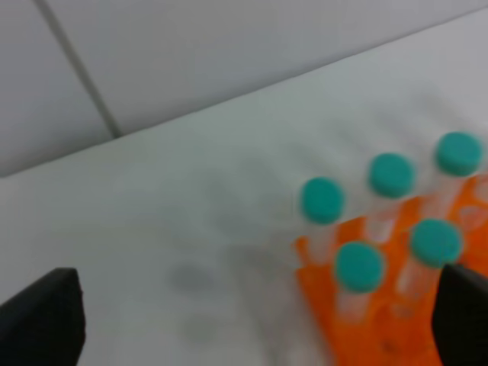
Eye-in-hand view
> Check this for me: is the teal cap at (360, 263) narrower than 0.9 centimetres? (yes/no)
No.
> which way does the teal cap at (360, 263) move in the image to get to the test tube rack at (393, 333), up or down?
Down.
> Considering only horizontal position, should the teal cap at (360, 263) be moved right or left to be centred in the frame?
Left.
